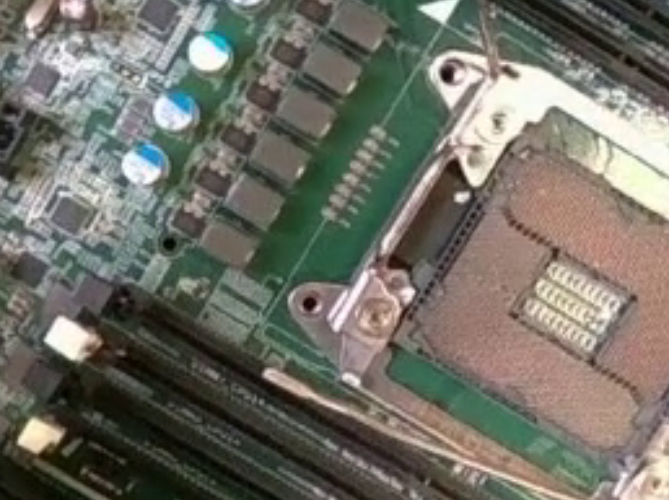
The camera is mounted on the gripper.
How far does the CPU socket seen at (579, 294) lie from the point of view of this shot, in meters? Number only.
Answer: 0.222
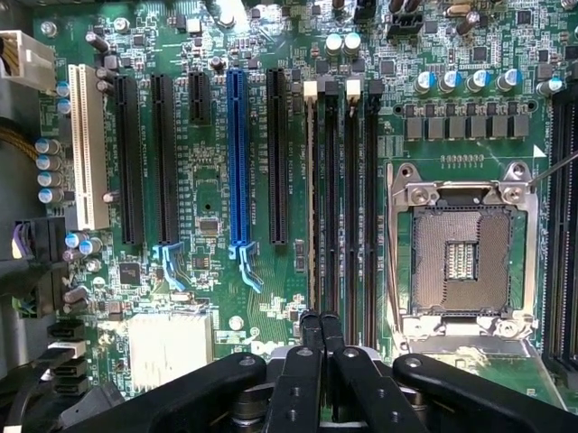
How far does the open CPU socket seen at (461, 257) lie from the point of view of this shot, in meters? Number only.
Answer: 0.186
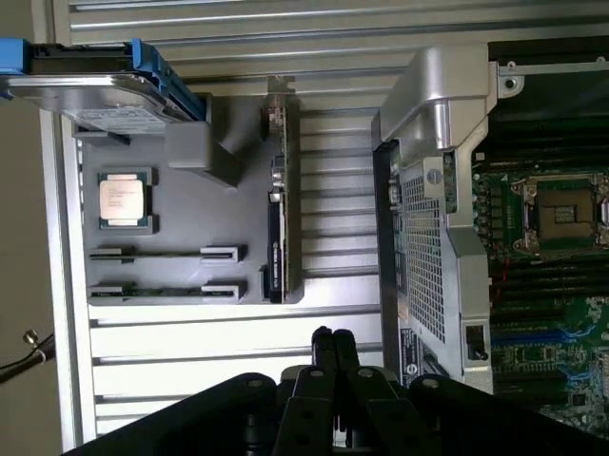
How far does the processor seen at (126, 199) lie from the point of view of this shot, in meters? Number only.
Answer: 0.355
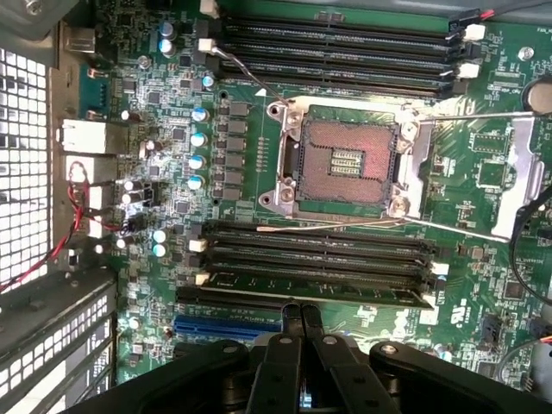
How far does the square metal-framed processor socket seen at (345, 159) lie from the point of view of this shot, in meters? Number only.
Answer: 0.211
